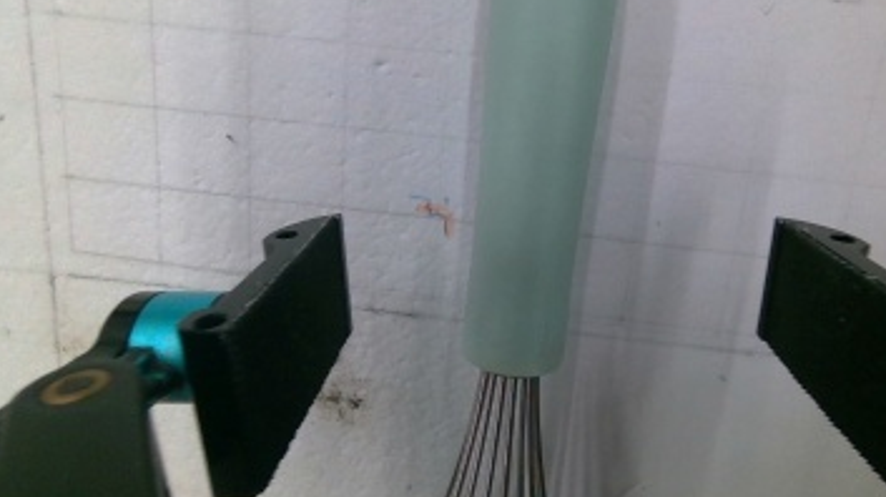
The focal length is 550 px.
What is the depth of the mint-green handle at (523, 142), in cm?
12.7
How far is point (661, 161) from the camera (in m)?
0.126
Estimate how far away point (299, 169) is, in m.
0.131
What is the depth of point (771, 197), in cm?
12.6
